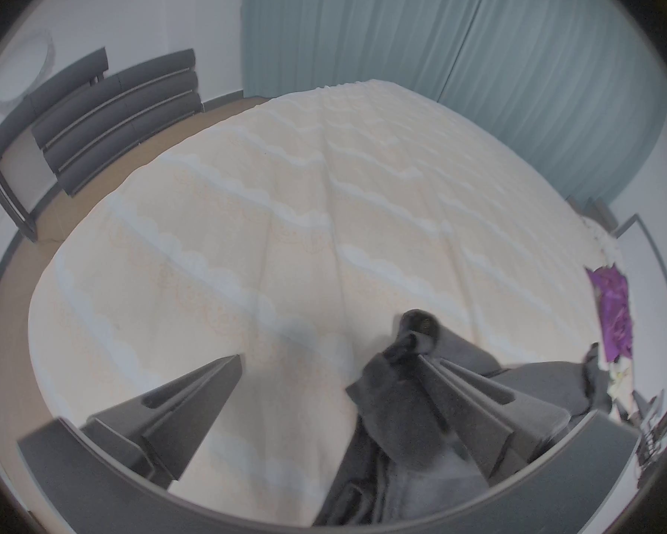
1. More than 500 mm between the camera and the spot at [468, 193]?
No.
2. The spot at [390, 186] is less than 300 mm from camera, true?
Yes.
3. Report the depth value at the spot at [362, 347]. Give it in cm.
11.0
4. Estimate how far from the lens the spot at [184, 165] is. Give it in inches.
5.8
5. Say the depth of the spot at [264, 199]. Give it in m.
0.154
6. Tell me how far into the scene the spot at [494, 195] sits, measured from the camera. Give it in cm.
26.8
